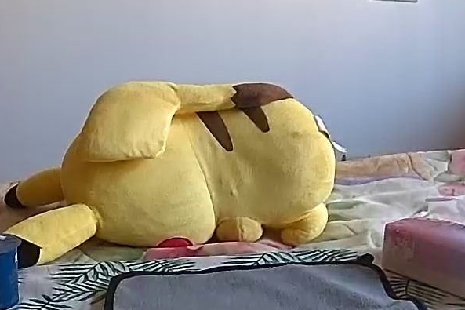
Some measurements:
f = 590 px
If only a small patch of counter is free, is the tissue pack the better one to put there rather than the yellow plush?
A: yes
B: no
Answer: A
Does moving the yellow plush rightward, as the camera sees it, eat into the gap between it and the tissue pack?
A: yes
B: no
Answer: A
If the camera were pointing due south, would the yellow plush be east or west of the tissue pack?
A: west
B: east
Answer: B
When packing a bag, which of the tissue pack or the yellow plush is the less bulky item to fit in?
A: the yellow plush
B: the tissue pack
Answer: B
